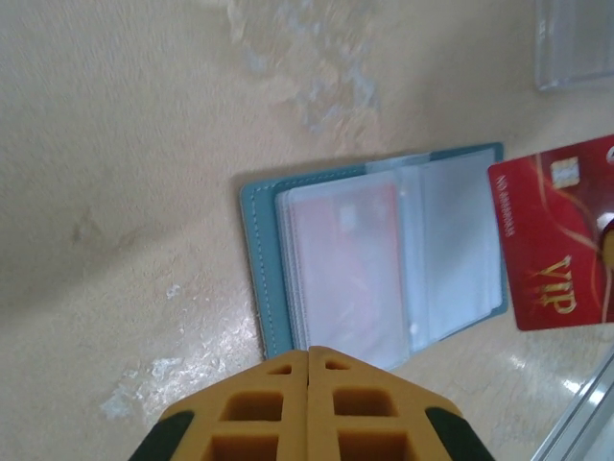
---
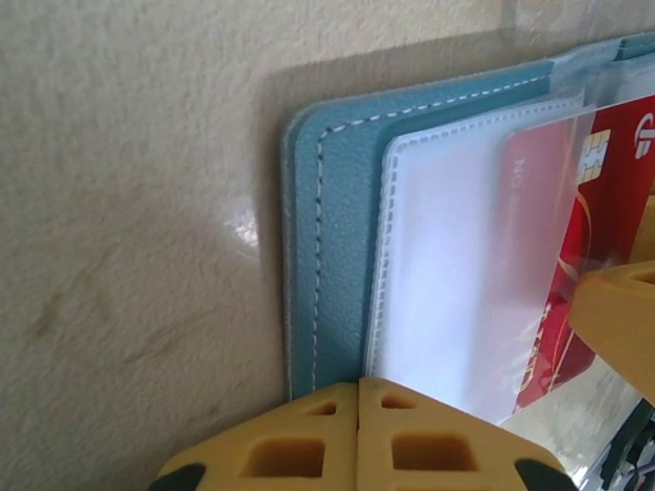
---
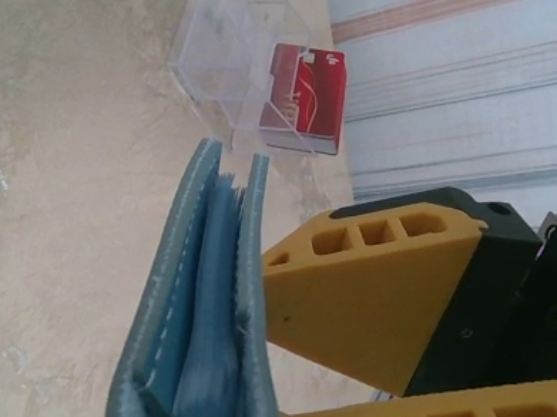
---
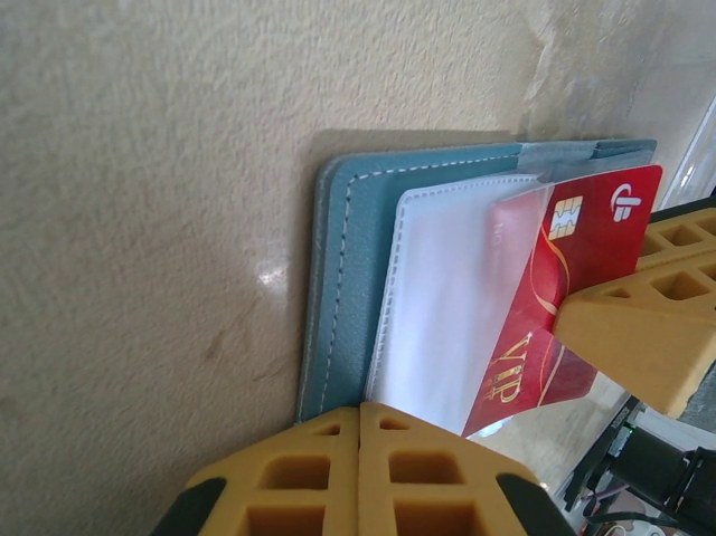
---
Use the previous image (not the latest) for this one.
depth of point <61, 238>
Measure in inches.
around 10.2 inches
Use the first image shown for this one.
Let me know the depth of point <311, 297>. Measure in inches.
around 6.2 inches
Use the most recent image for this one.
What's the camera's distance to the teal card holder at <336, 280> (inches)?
around 2.9 inches
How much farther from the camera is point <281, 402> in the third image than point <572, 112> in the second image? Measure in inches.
15.0 inches
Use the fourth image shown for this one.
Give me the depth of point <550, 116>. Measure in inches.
around 4.4 inches
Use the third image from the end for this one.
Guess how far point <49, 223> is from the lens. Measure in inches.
around 2.0 inches
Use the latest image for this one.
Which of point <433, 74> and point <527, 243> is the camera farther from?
point <527, 243>
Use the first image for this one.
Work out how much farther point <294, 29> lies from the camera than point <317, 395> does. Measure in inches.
around 3.1 inches
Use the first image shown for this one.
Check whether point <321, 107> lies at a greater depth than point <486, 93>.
nope
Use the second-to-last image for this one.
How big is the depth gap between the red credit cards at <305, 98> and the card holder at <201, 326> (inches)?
around 14.1 inches
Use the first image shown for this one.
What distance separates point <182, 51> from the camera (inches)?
around 5.0 inches
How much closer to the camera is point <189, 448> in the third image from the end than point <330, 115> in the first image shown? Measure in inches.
3.5 inches
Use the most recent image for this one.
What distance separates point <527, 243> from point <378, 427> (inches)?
around 2.3 inches
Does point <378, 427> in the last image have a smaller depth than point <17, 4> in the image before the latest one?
yep
